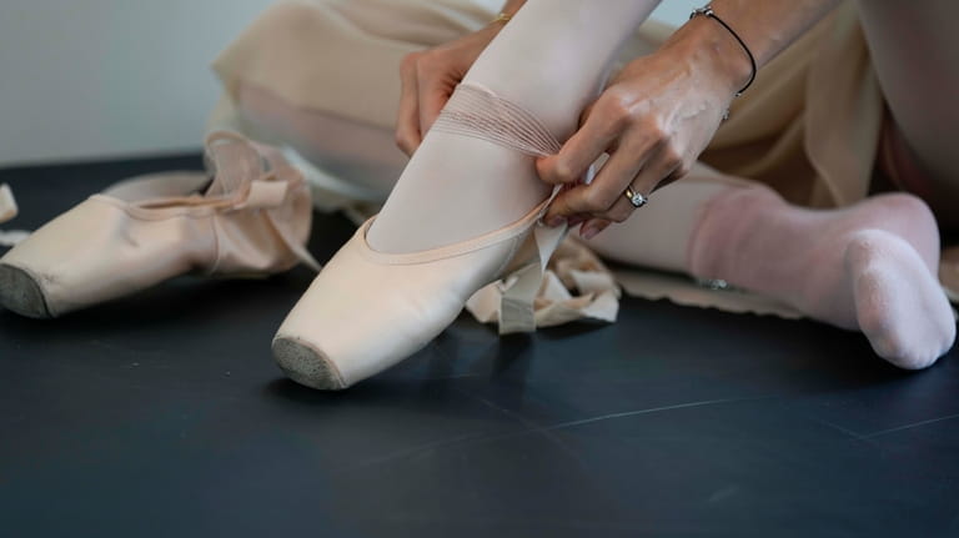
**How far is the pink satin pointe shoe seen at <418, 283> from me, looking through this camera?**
It's about 0.926 metres away.

